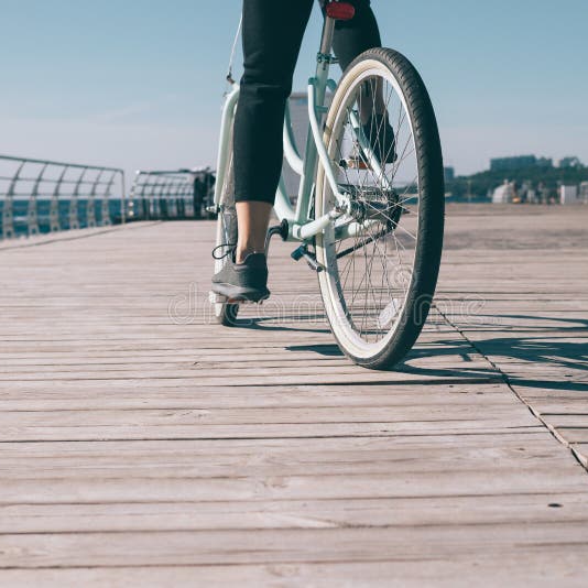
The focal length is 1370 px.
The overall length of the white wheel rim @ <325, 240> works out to 2.1 feet.
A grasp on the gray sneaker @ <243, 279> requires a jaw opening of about 0.3 feet.
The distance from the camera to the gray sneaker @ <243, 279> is 9.8 feet.
